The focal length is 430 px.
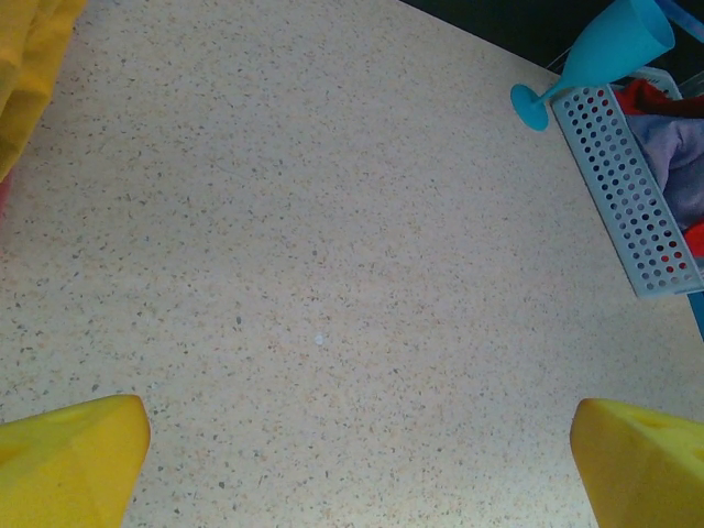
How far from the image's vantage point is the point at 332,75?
0.43 meters

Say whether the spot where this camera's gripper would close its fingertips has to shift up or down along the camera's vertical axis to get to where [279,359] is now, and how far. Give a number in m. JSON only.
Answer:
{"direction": "down", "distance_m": 0.035}

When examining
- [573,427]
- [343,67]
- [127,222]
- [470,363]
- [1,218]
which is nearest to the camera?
[573,427]

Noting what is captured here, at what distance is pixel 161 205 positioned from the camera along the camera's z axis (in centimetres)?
30.2

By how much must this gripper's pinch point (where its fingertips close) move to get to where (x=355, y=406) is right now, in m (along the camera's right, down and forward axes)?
(0.002, 0.075, 0.234)

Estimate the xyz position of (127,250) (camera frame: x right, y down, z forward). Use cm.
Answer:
(-14.8, -0.9, 28.1)

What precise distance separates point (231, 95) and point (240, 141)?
4.5cm

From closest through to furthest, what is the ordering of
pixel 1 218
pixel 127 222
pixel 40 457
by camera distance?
pixel 40 457
pixel 1 218
pixel 127 222

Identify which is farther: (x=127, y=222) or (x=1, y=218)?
(x=127, y=222)

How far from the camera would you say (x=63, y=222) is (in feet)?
0.88

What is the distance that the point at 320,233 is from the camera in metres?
0.36

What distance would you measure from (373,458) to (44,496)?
0.28m

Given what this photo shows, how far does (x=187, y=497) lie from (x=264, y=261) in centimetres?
16.3

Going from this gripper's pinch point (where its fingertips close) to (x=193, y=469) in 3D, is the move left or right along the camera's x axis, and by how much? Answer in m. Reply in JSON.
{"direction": "left", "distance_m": 0.099}

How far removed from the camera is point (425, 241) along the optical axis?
0.42 metres

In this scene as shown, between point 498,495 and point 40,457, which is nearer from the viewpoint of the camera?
point 40,457

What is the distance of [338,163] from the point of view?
39.5 cm

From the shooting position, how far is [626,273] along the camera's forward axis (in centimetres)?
59.1

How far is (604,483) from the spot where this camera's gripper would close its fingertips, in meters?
0.05

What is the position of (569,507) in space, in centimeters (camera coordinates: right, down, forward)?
(20.6, 23.2, 40.2)

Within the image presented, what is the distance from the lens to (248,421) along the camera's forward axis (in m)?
0.28

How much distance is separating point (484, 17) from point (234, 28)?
14.04 inches

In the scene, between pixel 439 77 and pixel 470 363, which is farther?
pixel 439 77

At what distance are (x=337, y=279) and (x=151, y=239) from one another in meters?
0.14

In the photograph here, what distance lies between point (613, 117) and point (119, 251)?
60.8cm

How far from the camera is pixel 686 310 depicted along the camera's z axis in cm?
64.9

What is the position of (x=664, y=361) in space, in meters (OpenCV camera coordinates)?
(0.421, 0.132, 0.570)
